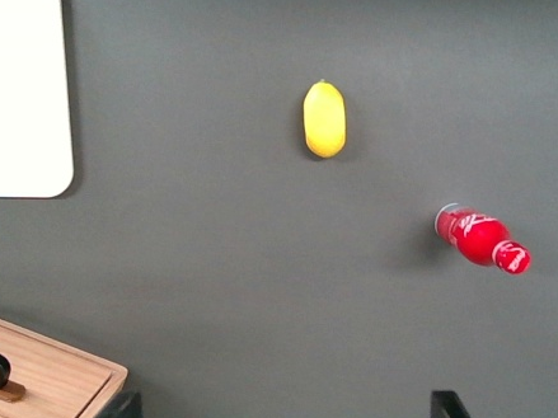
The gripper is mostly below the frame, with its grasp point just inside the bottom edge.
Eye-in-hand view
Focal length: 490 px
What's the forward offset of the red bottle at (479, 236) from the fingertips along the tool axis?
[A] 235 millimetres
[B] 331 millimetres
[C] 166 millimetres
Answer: [B] 331 millimetres
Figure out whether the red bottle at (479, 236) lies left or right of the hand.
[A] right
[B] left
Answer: [A] right
